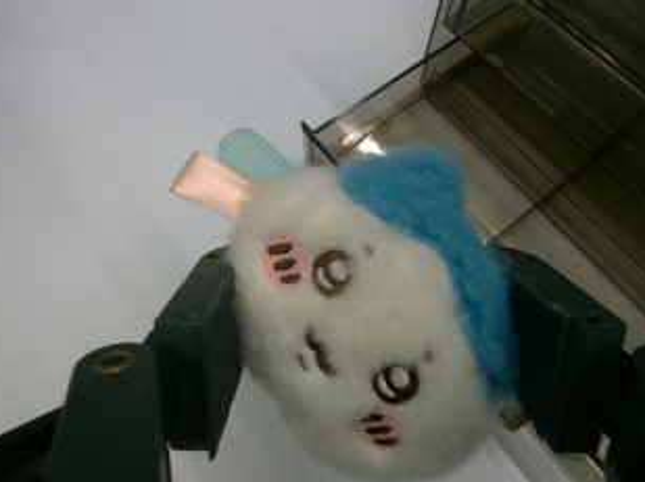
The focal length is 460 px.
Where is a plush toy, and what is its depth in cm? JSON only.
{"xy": [372, 305], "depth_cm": 6.3}
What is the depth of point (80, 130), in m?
0.21
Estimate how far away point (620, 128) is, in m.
0.15
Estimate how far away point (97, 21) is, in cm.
23.3
